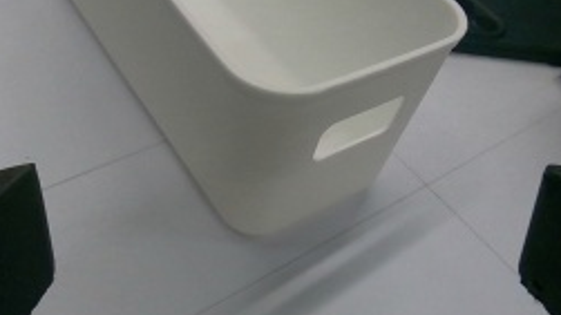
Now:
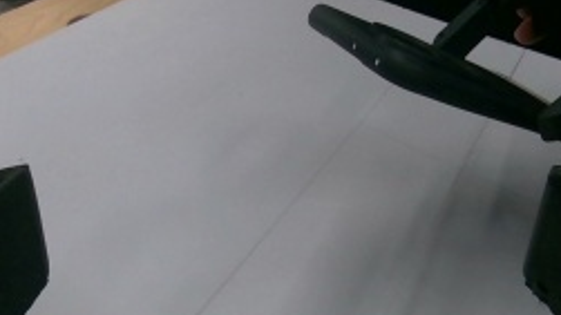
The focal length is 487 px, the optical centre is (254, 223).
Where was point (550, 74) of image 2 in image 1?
out of view
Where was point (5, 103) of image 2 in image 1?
out of view
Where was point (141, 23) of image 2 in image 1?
out of view
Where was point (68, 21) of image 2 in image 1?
out of view
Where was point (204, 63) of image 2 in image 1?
out of view
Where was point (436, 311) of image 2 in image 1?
out of view
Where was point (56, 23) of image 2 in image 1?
out of view
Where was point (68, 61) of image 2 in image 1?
out of view
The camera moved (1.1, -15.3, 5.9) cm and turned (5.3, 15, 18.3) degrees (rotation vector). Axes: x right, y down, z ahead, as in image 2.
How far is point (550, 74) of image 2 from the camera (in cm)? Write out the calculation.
Match in image 1: out of view, so can't triangulate
Depth ≈ 50.6 cm
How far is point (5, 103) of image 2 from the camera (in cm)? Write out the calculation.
Match in image 1: out of view, so can't triangulate
Depth ≈ 39.4 cm
